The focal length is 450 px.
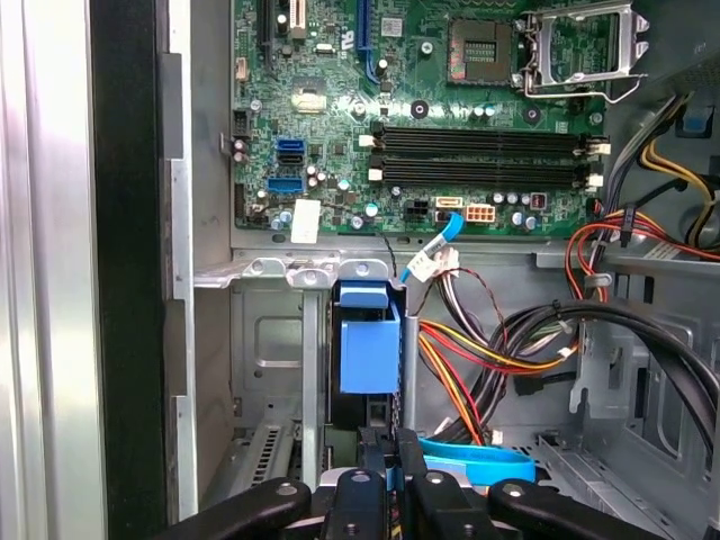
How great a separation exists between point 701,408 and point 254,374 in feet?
0.833

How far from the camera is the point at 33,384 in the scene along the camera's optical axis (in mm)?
134

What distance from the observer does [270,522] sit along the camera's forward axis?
3.61 inches

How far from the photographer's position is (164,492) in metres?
0.142

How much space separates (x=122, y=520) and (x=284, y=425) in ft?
0.538

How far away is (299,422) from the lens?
309mm

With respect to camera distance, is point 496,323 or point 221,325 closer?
point 221,325

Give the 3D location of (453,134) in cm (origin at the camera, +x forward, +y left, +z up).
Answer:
(28.5, -6.0, 9.1)

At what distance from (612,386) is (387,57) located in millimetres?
247

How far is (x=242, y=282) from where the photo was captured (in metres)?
0.306

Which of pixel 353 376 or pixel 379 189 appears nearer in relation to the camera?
pixel 353 376

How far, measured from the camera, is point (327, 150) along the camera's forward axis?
11.24 inches

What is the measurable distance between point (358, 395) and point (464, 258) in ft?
0.561

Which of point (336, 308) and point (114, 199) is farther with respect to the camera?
point (336, 308)

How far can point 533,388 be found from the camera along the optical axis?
32.0 centimetres

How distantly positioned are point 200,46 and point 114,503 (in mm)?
206

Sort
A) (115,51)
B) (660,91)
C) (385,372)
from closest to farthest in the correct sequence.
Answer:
(115,51) → (385,372) → (660,91)

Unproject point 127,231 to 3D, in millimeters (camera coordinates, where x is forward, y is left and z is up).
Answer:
(134, 71, 14)

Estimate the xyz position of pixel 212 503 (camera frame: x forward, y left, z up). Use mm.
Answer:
(215, 72, -111)

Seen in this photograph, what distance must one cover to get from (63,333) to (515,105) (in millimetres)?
279

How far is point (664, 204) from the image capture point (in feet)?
1.021

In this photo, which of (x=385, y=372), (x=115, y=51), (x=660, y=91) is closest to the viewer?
(x=115, y=51)

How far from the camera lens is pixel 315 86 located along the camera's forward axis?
0.282 metres
